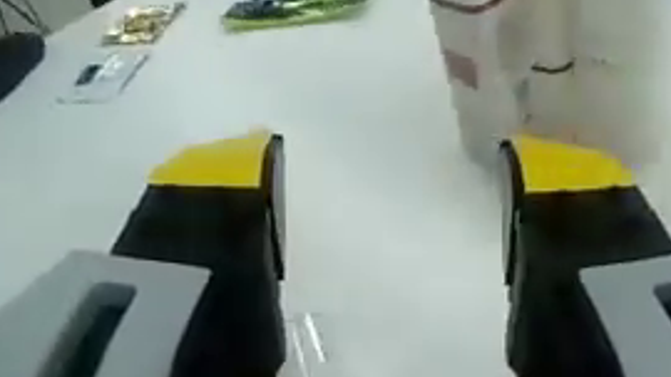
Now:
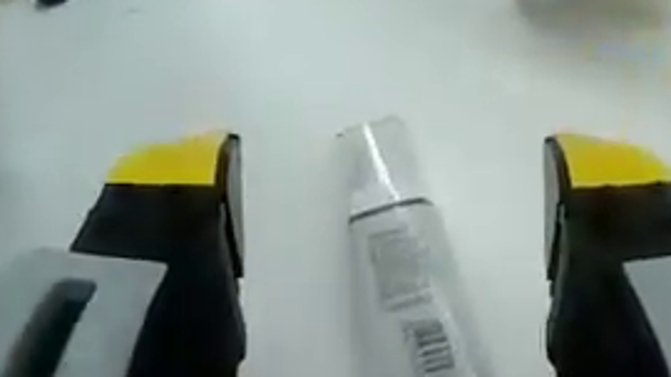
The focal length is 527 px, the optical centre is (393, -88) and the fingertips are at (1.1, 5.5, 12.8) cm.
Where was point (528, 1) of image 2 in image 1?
[475, 148]
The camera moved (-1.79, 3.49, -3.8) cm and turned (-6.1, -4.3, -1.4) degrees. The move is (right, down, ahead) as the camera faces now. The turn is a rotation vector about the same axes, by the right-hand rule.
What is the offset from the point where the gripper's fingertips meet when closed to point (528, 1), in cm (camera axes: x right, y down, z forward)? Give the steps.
In image 1: (475, 148)
Lens distortion: too large to triangulate
Estimated depth ≈ 25.5 cm
Right of the camera ≈ 6.8 cm
Down from the camera ≈ 4.4 cm
Offset = (right, down, depth) − fingertips = (6.8, 4.4, 25.5) − (1.1, 5.5, 12.8) = (5.7, -1.1, 12.7) cm
If I closed now, would that point be between the fingertips? no
